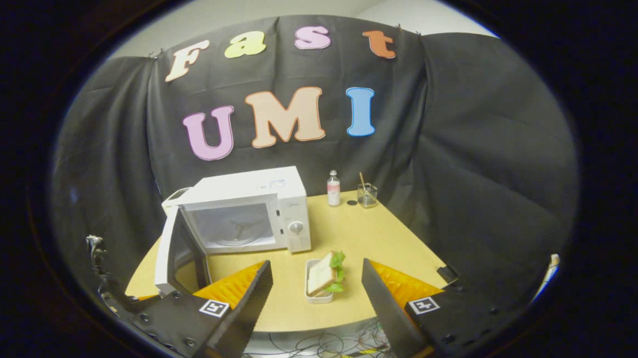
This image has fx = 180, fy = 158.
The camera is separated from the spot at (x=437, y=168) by 0.86 metres.
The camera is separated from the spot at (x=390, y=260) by 0.49 metres.
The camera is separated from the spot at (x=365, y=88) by 0.79 metres.
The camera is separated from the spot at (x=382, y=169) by 1.00 metres.
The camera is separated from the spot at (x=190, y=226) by 0.44 metres.
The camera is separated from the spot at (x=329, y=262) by 0.39 metres.
